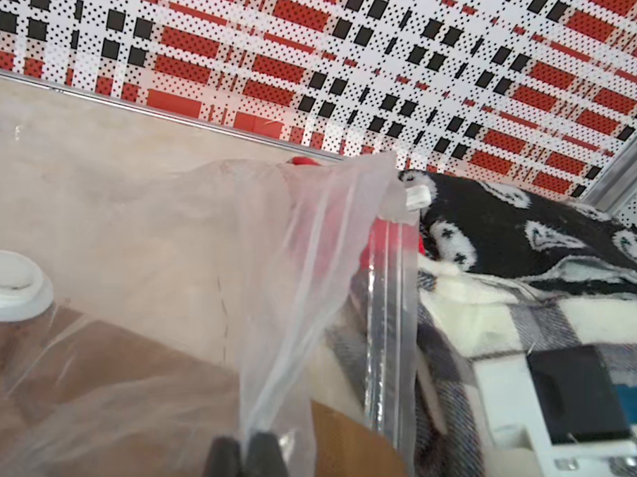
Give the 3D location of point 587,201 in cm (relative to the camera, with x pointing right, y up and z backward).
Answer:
(42.5, 6.2, -85.4)

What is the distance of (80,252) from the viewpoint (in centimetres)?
33.2

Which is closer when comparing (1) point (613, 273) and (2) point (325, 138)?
(1) point (613, 273)

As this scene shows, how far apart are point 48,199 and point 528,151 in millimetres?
686

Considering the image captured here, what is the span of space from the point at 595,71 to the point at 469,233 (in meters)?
0.377

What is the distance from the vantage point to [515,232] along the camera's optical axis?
538 millimetres

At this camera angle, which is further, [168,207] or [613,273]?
[613,273]

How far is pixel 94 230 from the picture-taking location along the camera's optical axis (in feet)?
1.160

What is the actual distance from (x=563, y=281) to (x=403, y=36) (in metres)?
0.314

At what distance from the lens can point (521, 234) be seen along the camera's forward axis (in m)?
0.541

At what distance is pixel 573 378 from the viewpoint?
0.197 m

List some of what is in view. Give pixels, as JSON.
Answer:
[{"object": "vacuum bag", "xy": [304, 250]}]

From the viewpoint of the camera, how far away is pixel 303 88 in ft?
2.001

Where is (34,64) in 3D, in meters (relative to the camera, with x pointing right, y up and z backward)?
(-0.324, 0.186, -0.481)

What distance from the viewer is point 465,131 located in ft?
2.383

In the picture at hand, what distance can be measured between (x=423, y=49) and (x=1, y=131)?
0.500 metres

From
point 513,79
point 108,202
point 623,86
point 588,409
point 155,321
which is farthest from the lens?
point 623,86

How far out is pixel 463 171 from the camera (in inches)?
30.42
